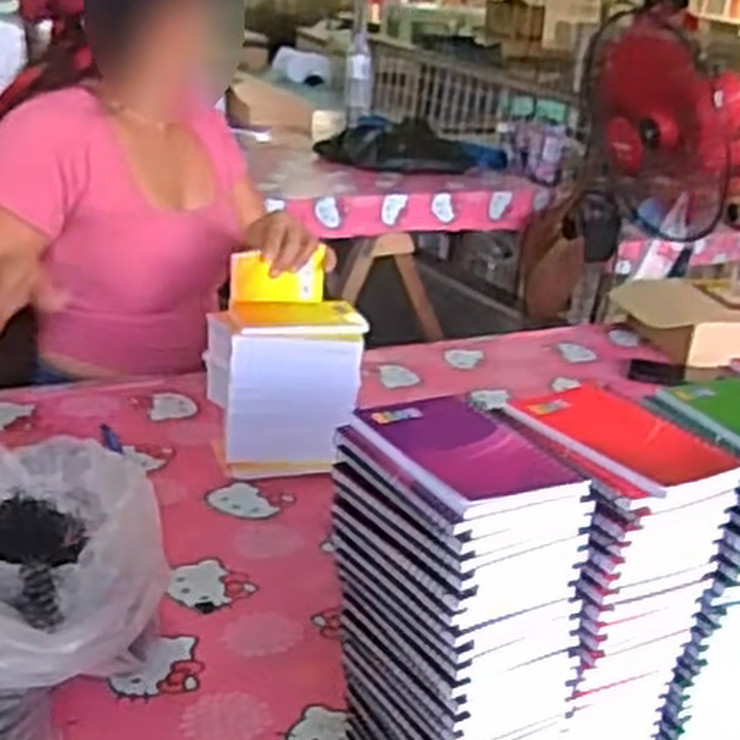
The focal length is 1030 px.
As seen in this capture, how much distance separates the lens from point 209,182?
148.6 centimetres

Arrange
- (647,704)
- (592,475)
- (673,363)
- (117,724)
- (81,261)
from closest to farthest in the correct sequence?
(592,475), (647,704), (117,724), (81,261), (673,363)

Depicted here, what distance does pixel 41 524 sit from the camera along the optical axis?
33.85 inches

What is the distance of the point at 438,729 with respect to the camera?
0.573m

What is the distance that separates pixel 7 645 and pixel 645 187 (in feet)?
7.124

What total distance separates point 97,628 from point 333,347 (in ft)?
1.625

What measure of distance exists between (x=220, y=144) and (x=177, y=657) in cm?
91.9

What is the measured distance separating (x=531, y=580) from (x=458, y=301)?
2.423 metres

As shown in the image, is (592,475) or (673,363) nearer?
(592,475)

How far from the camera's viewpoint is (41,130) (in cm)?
133.7

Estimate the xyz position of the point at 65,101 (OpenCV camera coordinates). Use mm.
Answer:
(-353, -306, 1342)

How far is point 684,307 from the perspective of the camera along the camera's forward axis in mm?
1746

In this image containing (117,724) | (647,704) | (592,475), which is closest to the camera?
(592,475)

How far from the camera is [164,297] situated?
146.5 centimetres

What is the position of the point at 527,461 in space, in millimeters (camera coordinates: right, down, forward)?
(88, 51, 568)

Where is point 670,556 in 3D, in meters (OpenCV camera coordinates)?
(0.180, 0.111, 0.597)

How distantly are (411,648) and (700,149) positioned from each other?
1.758m

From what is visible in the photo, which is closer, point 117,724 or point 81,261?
point 117,724

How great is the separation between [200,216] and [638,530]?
100.9 cm

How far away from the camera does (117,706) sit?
789mm

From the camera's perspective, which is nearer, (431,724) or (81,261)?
(431,724)

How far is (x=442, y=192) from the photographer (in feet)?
9.364

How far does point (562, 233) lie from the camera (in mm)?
2831
